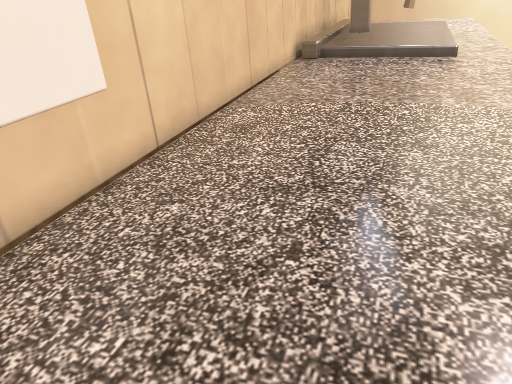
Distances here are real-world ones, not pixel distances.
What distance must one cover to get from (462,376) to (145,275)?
8.67 inches

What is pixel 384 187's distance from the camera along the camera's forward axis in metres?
0.391

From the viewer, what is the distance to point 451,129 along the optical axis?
1.720 feet

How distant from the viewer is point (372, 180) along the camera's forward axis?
1.335 feet

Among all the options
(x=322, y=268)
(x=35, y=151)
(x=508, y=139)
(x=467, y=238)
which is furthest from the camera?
(x=508, y=139)

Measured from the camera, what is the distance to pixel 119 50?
1.450ft

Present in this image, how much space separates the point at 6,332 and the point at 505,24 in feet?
7.892

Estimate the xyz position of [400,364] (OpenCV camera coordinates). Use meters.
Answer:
(0.081, 0.097, 0.211)

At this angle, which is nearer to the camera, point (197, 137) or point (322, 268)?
point (322, 268)

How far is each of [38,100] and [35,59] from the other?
0.036 metres

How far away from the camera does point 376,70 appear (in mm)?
898

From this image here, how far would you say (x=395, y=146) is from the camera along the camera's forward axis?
1.590 feet

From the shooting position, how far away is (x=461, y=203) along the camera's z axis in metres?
0.354

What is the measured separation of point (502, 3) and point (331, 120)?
1904 millimetres

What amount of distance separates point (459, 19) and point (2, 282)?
2.062 meters

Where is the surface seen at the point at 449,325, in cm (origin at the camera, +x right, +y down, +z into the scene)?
(12.0, 8.2, 23.2)

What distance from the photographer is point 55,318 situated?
10.23 inches

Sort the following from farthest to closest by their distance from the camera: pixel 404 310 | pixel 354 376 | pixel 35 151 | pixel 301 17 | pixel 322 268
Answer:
1. pixel 301 17
2. pixel 35 151
3. pixel 322 268
4. pixel 404 310
5. pixel 354 376

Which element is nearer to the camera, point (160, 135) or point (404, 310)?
point (404, 310)

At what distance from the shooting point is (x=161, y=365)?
0.221m

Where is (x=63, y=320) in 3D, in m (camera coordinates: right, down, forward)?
(-0.132, 0.088, 0.258)

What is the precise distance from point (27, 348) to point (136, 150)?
296 millimetres

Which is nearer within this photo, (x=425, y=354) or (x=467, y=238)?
(x=425, y=354)
